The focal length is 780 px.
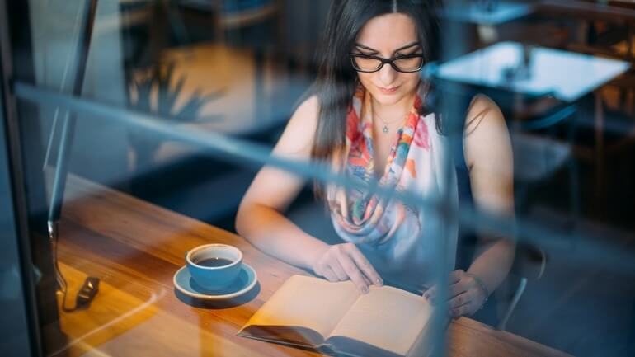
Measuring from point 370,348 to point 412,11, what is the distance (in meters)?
0.33

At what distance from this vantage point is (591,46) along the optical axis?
1.09m

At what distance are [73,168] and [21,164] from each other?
14 centimetres

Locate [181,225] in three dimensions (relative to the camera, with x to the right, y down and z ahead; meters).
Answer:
(-0.16, 0.06, 0.94)

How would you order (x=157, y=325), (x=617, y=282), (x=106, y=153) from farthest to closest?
(x=106, y=153) > (x=157, y=325) > (x=617, y=282)

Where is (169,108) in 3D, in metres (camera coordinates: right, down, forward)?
(-0.22, -0.10, 1.15)

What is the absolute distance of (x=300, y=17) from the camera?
9.42 feet

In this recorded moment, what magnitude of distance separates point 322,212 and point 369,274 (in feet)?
0.29

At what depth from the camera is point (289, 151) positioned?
82cm

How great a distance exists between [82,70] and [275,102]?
848 mm

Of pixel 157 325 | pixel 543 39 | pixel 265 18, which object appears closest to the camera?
pixel 157 325

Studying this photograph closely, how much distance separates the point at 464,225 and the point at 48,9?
56 centimetres

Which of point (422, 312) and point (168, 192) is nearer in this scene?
point (422, 312)

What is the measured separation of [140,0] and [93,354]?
120cm

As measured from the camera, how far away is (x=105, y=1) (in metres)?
1.11

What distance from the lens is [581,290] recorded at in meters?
0.74

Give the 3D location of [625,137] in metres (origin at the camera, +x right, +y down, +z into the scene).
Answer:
(0.52, -0.07, 1.31)

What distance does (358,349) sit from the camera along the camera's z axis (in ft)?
2.49

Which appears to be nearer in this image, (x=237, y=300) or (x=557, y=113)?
(x=237, y=300)

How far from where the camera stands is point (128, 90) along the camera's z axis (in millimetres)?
1360

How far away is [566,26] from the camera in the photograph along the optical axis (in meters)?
1.15

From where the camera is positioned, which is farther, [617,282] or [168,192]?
[168,192]

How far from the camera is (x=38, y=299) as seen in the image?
93cm
